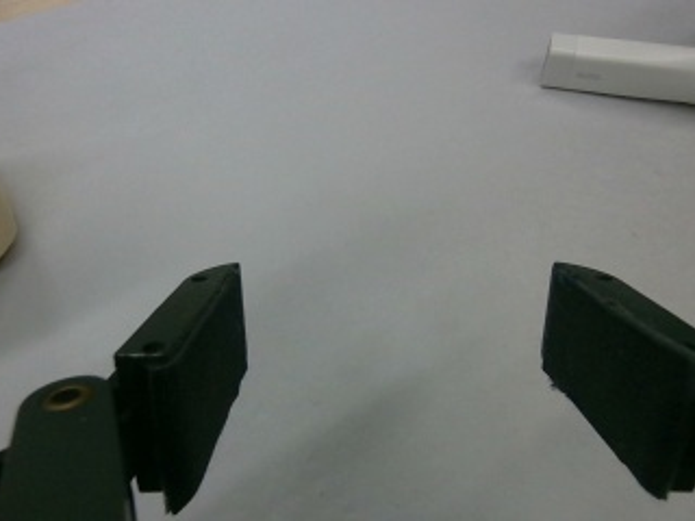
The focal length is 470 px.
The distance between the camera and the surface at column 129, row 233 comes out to 18.8 centimetres.
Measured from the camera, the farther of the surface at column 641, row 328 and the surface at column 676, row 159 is the surface at column 676, row 159.
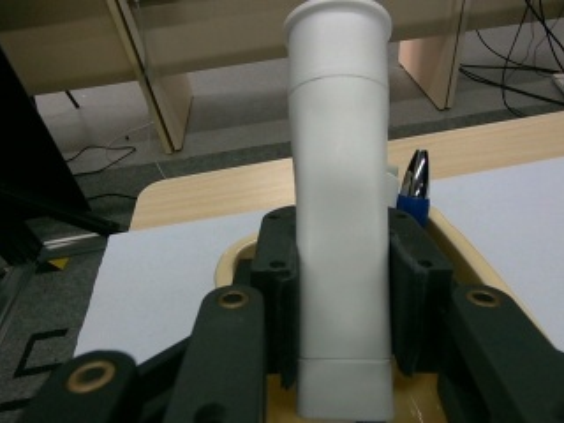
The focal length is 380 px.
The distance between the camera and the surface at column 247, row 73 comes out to 222.0 centimetres.
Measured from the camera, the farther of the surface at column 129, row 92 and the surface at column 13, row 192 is the surface at column 129, row 92.
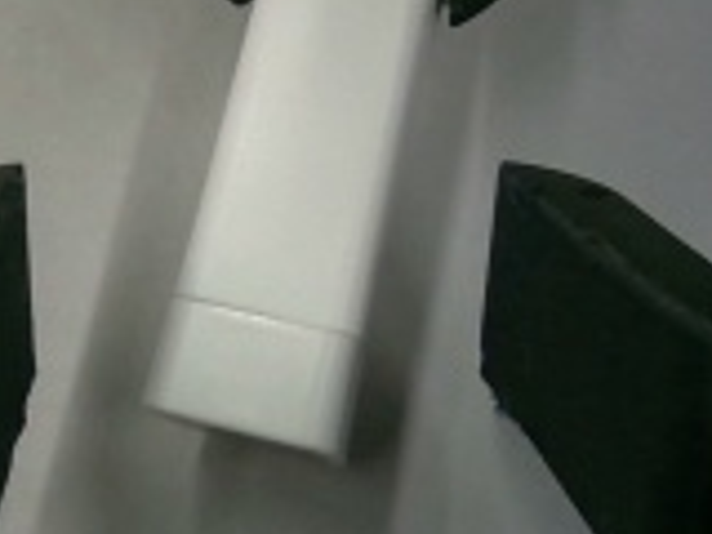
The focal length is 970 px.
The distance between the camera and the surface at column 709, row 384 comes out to 7.0 centimetres.
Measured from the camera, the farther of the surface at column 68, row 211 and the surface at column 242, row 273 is the surface at column 68, row 211.
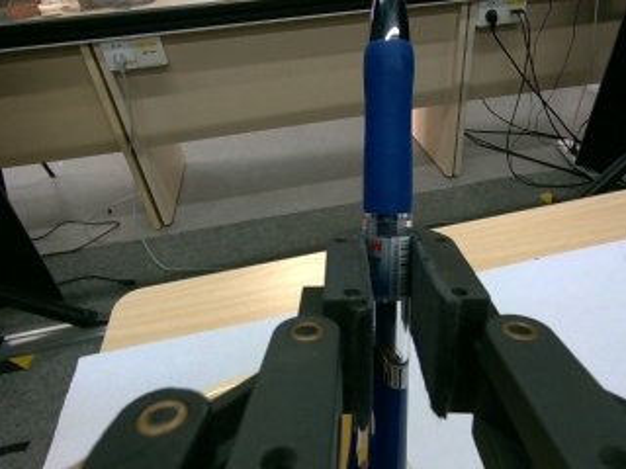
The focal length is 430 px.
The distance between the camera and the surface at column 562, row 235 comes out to 42.5 centimetres.
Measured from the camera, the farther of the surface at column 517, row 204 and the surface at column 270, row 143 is the surface at column 270, row 143.
